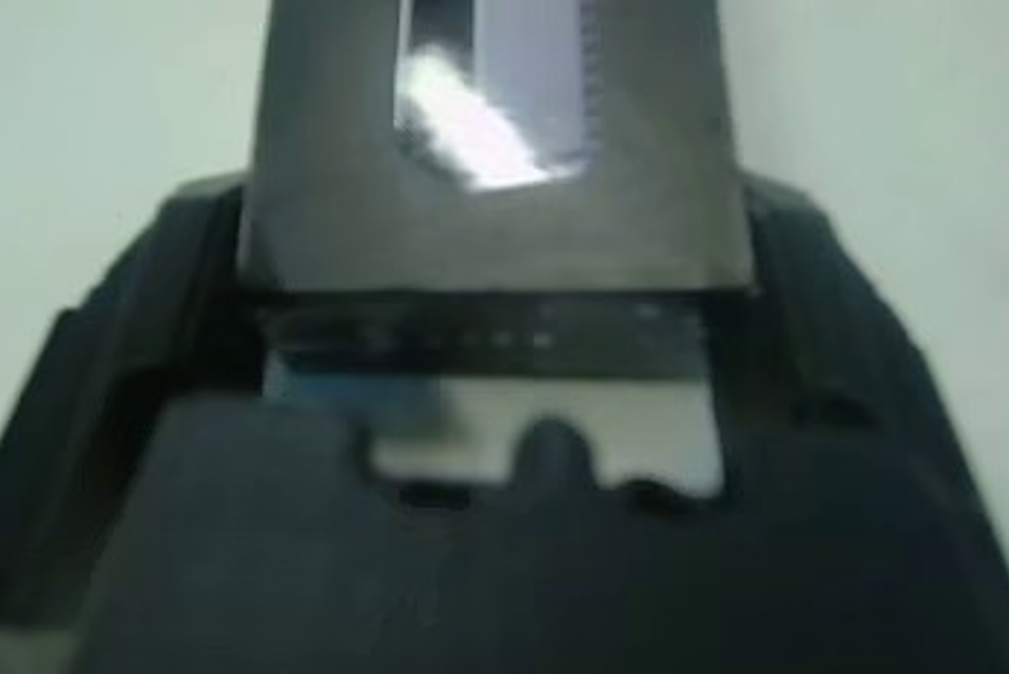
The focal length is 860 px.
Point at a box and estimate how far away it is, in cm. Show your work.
Pixel: (491, 126)
Endpoints: (275, 0), (715, 0)
Size in the image = 715 - 275 = 440 px
Real size ~ 5.0 cm
Distance = focal length * real size / size in the image = 860 * 5.0 / 440 = 9.8 cm
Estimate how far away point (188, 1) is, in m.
0.13
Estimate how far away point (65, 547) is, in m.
0.06
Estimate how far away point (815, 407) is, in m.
0.07
